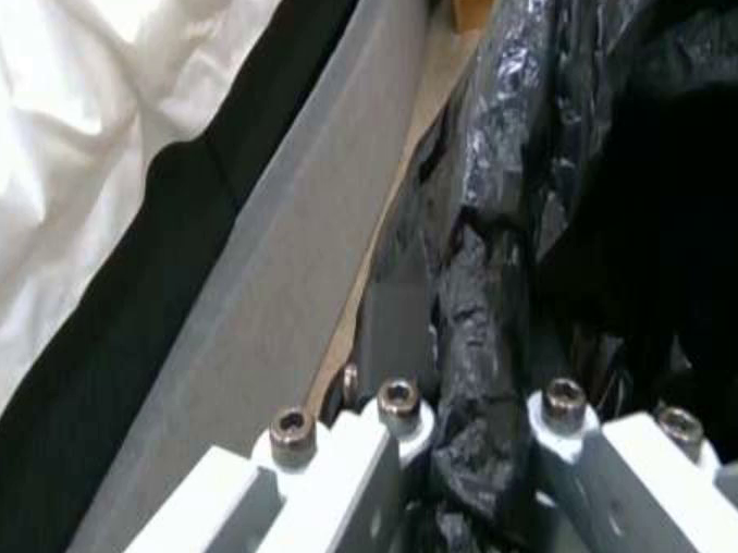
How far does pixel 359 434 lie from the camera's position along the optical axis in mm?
87

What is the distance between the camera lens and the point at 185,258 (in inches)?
19.66

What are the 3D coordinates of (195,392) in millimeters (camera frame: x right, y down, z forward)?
(-154, 77, 483)

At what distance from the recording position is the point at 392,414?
0.311 feet

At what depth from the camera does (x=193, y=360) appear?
0.483 meters

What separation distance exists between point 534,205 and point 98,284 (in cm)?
37.6

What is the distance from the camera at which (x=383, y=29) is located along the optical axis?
2.725ft

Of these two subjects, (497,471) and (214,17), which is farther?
(214,17)

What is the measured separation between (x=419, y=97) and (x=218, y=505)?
97.0 cm

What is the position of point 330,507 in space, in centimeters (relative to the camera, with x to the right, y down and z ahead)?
(-0.5, 2.4, 7.5)

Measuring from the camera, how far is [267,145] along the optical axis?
2.038 ft

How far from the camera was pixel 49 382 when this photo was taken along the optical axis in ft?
1.228

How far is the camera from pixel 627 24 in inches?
4.96

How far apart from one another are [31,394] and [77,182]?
4.43 inches

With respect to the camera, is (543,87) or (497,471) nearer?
(497,471)

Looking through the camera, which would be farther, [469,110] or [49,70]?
[49,70]

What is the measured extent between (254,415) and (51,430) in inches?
8.32

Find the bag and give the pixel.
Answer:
(638, 154)
